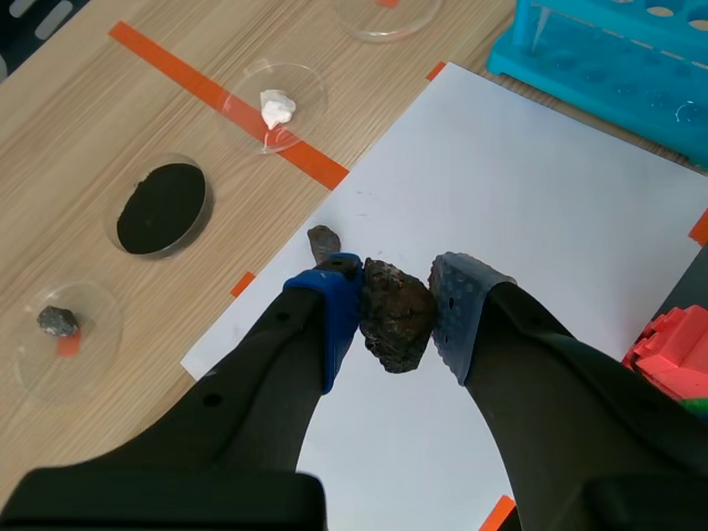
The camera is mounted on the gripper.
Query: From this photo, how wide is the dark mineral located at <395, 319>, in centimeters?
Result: It measures about 2.5 centimeters.
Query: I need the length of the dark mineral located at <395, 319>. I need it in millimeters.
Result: close to 35 millimeters
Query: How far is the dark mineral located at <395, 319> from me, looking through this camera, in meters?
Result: Approximately 0.139 meters.
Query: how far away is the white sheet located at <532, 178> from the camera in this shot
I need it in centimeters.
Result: I'd say 28.5 centimeters.
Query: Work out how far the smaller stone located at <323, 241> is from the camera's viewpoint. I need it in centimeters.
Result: Somewhere near 28.0 centimeters.
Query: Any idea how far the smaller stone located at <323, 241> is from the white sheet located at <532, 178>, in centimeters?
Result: Around 14.3 centimeters, point to point.
